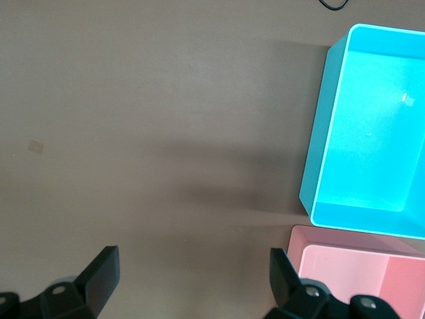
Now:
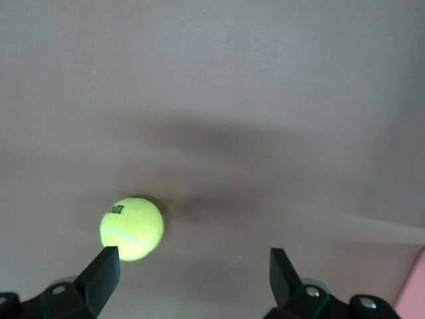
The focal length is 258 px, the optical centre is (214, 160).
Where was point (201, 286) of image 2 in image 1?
[164, 260]
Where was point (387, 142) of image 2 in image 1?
[257, 166]
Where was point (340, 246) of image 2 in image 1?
[243, 229]
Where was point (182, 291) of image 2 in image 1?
[153, 264]
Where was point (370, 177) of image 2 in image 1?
[252, 187]
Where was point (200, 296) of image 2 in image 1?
[164, 267]
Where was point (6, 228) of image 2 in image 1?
[46, 231]
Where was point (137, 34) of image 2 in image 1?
[117, 120]
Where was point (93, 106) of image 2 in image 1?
[95, 157]
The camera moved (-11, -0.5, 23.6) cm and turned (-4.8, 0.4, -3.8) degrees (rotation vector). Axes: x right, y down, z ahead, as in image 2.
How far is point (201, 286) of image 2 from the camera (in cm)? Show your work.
In image 1: (164, 260)
Lens distortion: small
Without the rotation = (164, 260) rotated by (4.8, -0.4, 3.8) degrees = (158, 233)
Parallax in y = 233 − 286 = -53 px
Pixels from centre = 233 − 160 = 73 px
Depth = (focal length × move down − pixels from centre × move ahead) ÷ parallax = (258 × (-0.5) − 73 × 23.6) ÷ (-53) = (-129 − 1722.8) ÷ (-53) = -1851.8 ÷ (-53) = 34.9 cm
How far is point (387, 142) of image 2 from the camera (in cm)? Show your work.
In image 1: (257, 166)
Lens distortion: small
Without the rotation = (257, 166) rotated by (4.8, -0.4, 3.8) degrees = (255, 147)
Parallax in x = 255 − 387 = -132 px
Pixels from centre = 255 − 214 = 41 px
Depth = (focal length × move right − pixels from centre × move ahead) ÷ parallax = (258 × (-11) − 41 × 23.6) ÷ (-132) = (-2838 − 967.6) ÷ (-132) = -3805.6 ÷ (-132) = 28.8 cm
